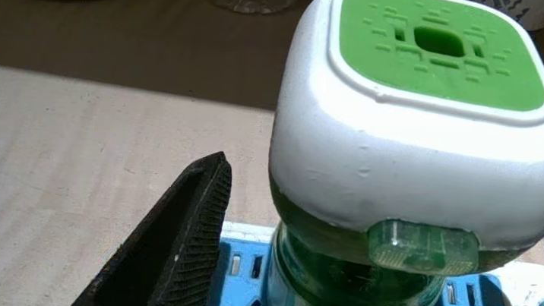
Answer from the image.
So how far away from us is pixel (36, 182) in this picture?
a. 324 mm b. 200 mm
b.
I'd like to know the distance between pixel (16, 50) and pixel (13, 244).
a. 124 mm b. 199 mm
a.
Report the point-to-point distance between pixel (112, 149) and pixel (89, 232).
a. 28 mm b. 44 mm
b.
